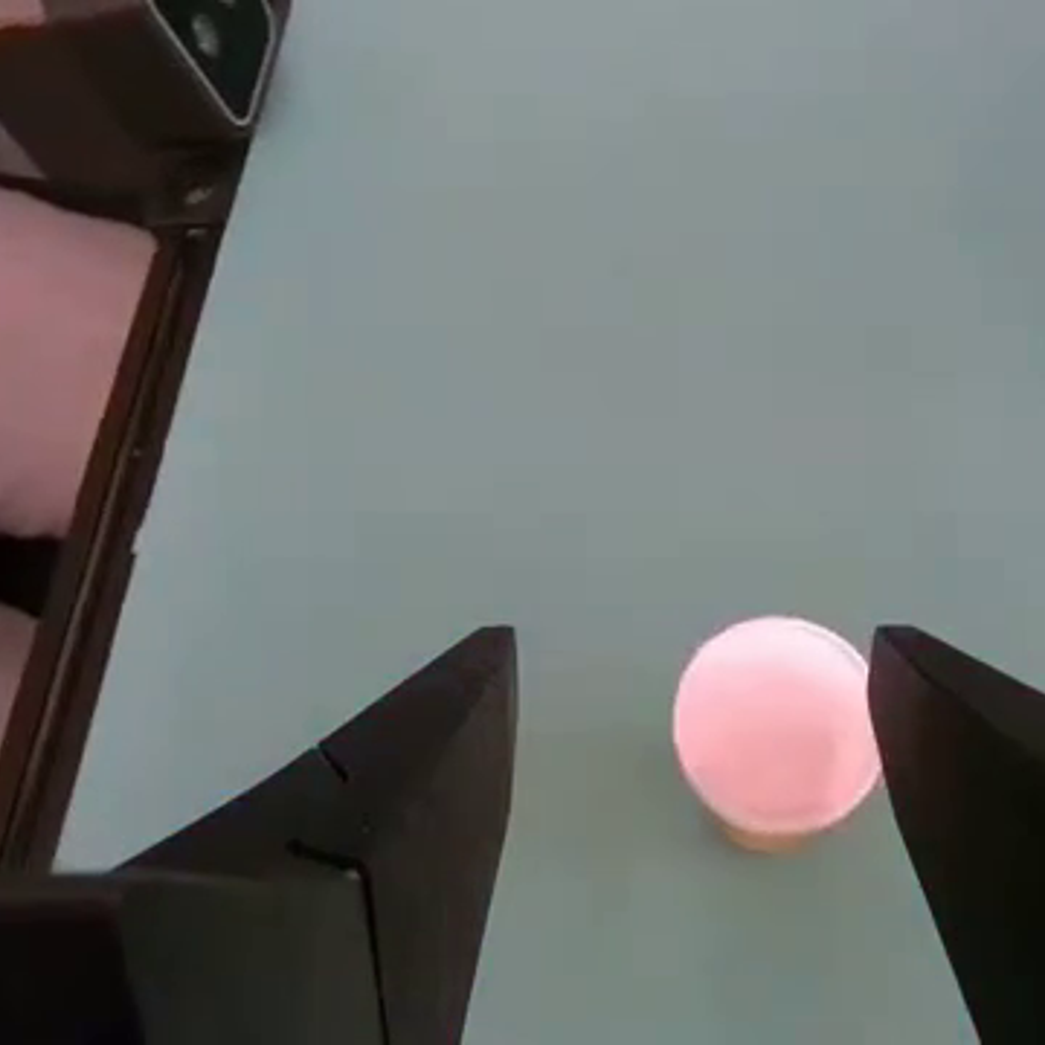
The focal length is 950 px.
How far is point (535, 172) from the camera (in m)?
0.236
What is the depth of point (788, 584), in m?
0.182
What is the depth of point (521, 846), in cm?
16.7
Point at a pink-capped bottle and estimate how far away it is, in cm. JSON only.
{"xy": [776, 724], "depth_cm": 11.3}
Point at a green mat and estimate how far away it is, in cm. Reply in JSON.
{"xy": [663, 320], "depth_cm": 21.2}
